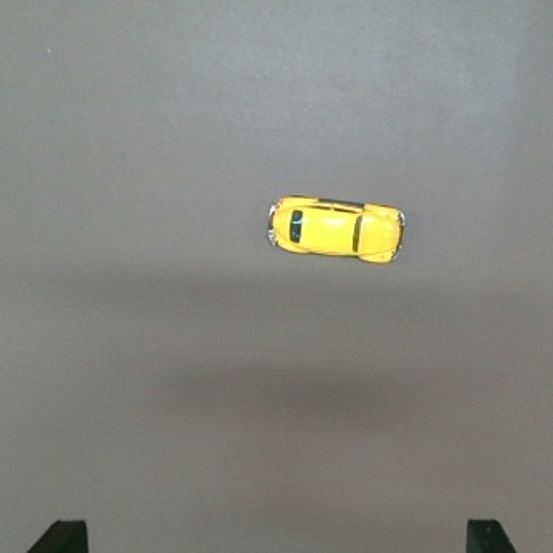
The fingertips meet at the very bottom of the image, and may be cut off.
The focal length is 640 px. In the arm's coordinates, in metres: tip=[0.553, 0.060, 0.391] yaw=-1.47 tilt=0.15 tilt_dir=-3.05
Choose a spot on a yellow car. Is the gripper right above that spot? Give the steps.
Yellow car: pixel (305, 226)
Spot straight below the gripper: (308, 255)
Error right in the image ~ -0.001 m
Error up in the image ~ 0.029 m
Image right, in the arm's axes = (cos(yaw), sin(yaw)) = (cos(-1.47), sin(-1.47)) = (0.101, -0.995)
Image up, in the arm's axes = (-sin(yaw), cos(yaw)) = (0.995, 0.101)
Move = error right * image right + error up * image up = -0.001 * (0.101, -0.995) + 0.029 * (0.995, 0.101) = (0.029, 0.004) m
New position = tip + move = (0.553, 0.060) + (0.029, 0.004) = (0.582, 0.064) m
Length of the move = sqrt(0.029**2 + 0.004**2) = 0.029 m
Lined up (within 0.02 m)? 0.029 >= 0.02, so no
